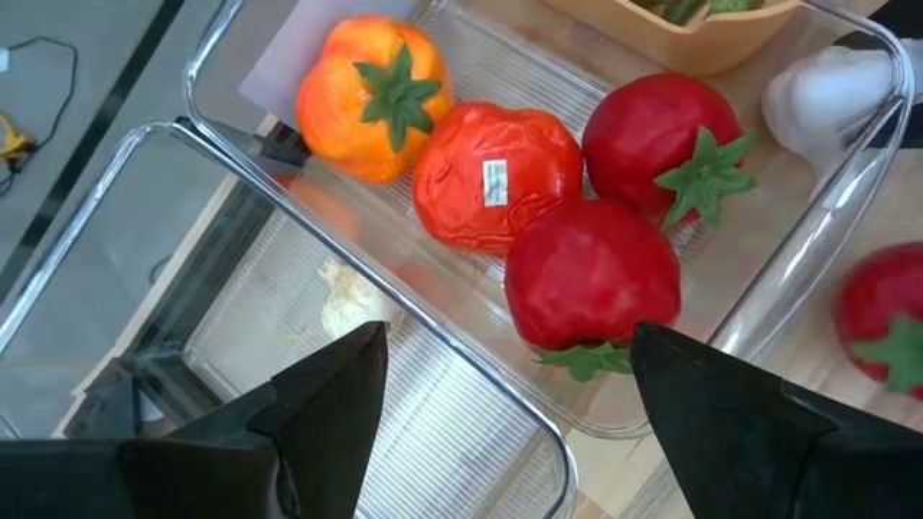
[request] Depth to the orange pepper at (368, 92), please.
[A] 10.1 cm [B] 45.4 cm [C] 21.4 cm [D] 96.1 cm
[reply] C
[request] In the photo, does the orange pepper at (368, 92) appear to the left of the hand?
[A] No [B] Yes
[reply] B
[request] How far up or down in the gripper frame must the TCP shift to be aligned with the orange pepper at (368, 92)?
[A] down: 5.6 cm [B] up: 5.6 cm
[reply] B
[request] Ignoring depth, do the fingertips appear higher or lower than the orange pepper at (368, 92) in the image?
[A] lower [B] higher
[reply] A
